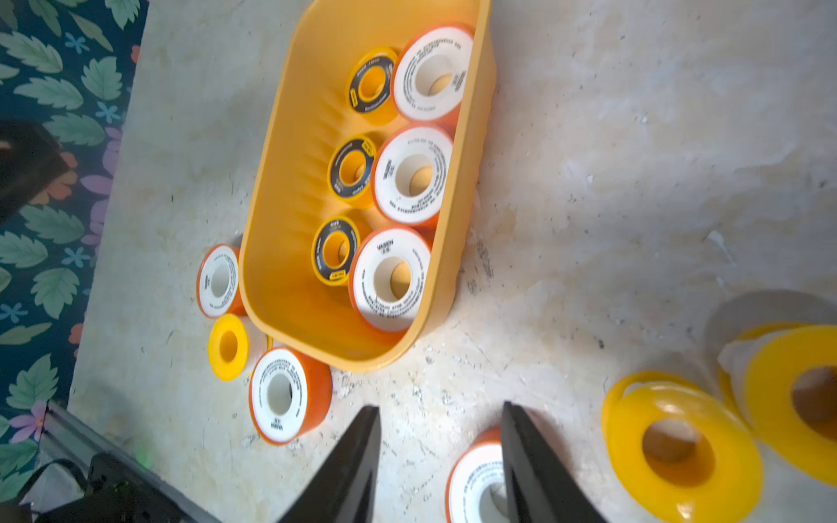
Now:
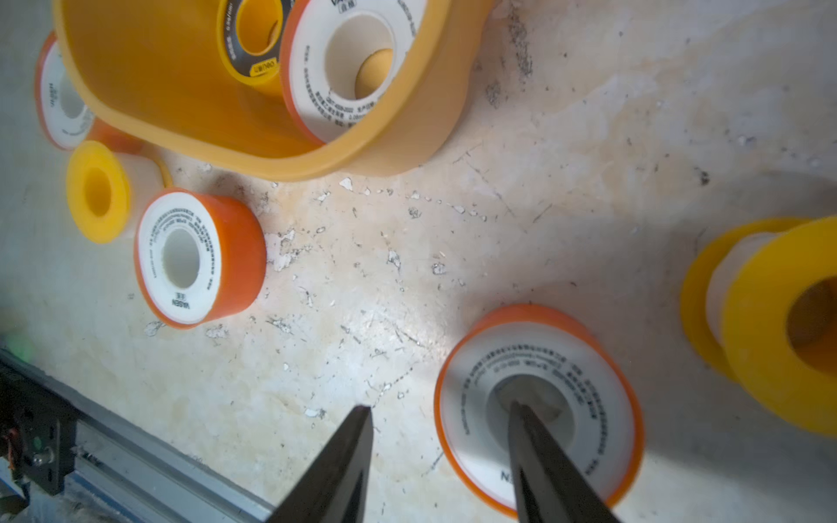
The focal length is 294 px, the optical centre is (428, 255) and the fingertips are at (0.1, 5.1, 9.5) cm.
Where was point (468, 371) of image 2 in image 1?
[466, 480]
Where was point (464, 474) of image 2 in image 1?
out of view
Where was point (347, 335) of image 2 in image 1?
[387, 448]
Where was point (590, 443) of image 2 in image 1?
out of view
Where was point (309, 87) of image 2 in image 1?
[365, 293]
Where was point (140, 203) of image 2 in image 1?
[255, 354]
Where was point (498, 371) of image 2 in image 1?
[484, 480]
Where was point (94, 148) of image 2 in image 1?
[231, 319]
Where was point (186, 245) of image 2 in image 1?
[283, 384]
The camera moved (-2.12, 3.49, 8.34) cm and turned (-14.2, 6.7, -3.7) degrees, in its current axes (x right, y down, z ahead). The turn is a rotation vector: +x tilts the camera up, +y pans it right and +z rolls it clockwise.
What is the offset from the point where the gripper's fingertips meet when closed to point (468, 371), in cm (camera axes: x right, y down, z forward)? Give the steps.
Match in image 1: (466, 480)
Lens distortion: small
Corrected for the turn = (466, 480) rotated by (14.2, -6.7, 3.7) degrees = (418, 381)
Parallax in x = 418 - 468 = -50 px
Pixels from centre = 418 - 428 = -10 px
Depth = (focal length × move right - pixels from centre × move ahead) / parallax = (294 × (-2.12) - (-10) × 8.34) / (-50) = (-623.28 - (-83.4)) / (-50) = -539.88 / (-50) = 10.8 cm
Right of the camera ≈ 1.5 cm
Down from the camera ≈ 4.0 cm
From the fingertips = (right, down, depth) - fingertips = (1.5, 4.0, 10.8) - (0.1, 5.1, 9.5) = (1.4, -1.1, 1.3) cm
Is that point where the fingertips would close? no
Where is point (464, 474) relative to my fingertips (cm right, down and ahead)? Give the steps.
Match in image 1: out of view, so can't triangulate
Depth by eye ≈ 10.9 cm
Right of the camera ≈ 1.3 cm
Down from the camera ≈ 7.6 cm
From the fingertips = (right, down, depth) - fingertips = (1.3, 7.6, 10.9) - (0.1, 5.1, 9.5) = (1.2, 2.5, 1.4) cm
Is that point where the fingertips would close? no
